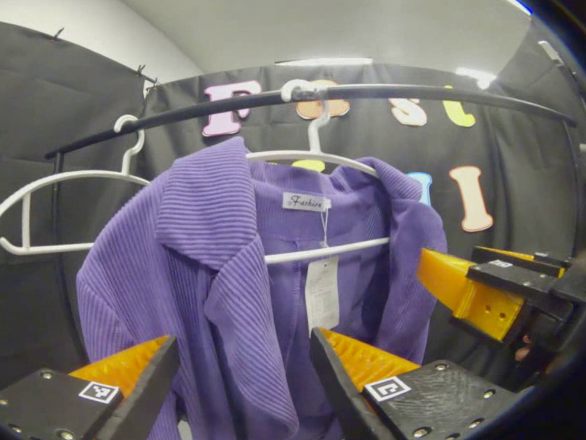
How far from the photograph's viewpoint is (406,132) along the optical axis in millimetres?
870

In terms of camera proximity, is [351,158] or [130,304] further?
[351,158]

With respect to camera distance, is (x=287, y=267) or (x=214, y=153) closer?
(x=214, y=153)

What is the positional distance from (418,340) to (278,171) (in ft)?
0.878

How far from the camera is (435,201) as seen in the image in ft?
2.638

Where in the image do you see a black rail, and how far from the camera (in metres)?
[410, 94], 0.232 metres

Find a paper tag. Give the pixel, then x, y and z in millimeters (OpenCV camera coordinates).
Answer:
(321, 291), at (32, 82, 251)

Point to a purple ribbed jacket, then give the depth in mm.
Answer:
(220, 275), 142 mm

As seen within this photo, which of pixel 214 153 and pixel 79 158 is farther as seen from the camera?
pixel 79 158

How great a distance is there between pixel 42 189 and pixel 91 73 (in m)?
0.674

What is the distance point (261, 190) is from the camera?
21.1cm

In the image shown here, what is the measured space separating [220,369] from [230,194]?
6.08 inches

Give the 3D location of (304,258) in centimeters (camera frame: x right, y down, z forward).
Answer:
(1.1, 3.9, 22.6)

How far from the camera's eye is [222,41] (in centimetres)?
184.7

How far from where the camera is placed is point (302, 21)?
1.678 m

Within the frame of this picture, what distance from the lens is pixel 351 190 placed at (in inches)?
11.40

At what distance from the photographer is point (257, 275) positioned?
147mm

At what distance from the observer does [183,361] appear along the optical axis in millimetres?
141

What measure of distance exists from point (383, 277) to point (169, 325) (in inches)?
9.88

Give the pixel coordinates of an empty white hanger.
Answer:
(46, 212)

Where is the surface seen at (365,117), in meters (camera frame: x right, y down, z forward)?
(0.311, -0.449, 0.914)
